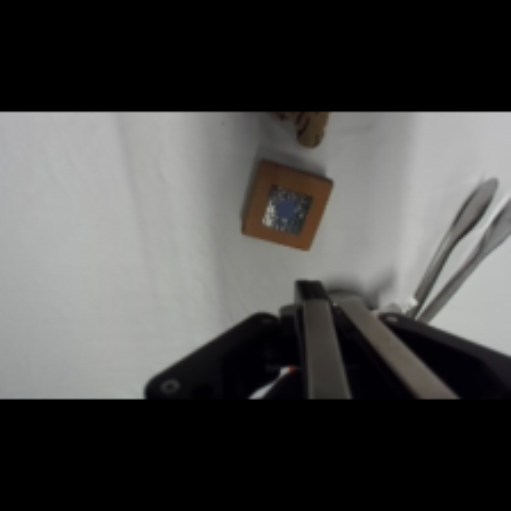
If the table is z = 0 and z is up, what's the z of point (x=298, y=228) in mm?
approx. 36mm

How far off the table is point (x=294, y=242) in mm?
approx. 37mm

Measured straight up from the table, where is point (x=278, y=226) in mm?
approx. 37mm

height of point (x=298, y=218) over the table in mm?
approx. 36mm

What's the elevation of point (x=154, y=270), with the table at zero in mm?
approx. 0mm

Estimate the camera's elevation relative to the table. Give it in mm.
approx. 367mm

